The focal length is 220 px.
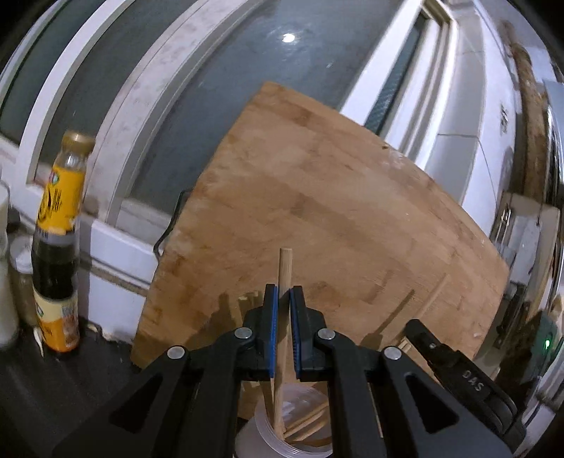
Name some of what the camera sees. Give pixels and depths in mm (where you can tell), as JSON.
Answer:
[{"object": "bamboo cutting board", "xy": [317, 197], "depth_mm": 204}, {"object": "sauce bottle", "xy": [58, 243]}, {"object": "dark desk", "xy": [53, 384]}, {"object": "clear plastic cup", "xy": [263, 428]}]

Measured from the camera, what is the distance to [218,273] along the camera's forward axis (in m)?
0.199

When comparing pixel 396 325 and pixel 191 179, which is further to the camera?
pixel 191 179

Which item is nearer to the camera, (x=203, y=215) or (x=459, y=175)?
(x=203, y=215)

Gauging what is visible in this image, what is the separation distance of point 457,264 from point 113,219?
1.505 ft

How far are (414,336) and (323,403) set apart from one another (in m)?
0.125

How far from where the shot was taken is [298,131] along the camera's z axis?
201 mm

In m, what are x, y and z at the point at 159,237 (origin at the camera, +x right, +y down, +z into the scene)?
(-0.165, 0.003, 0.261)

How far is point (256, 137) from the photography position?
19.9cm

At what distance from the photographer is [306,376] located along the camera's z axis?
0.065m

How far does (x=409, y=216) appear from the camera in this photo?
21.1cm

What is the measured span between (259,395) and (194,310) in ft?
0.421

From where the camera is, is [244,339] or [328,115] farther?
[328,115]

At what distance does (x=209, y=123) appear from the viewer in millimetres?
249

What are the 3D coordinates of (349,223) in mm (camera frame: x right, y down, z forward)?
(68, -11, 207)

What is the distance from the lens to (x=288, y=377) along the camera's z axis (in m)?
0.199

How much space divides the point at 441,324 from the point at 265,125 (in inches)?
13.08

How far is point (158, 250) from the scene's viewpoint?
0.211m
